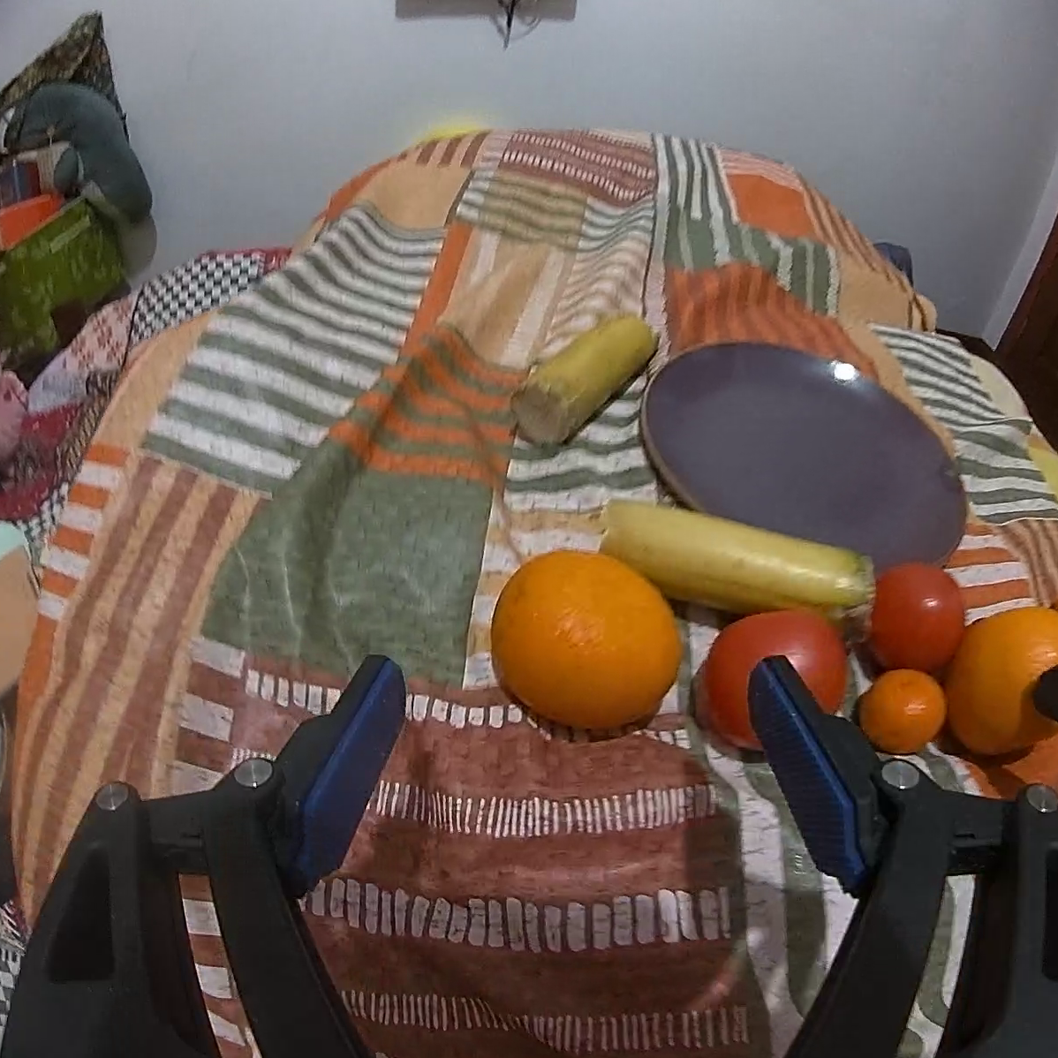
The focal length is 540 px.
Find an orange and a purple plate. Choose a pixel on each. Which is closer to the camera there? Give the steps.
Orange: at (586, 640), depth ≈ 15.4 cm
Purple plate: at (807, 442), depth ≈ 29.3 cm
Depths: 15.4 < 29.3
Closer: orange
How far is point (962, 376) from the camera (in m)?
0.393
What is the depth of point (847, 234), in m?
0.579
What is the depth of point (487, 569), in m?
0.201
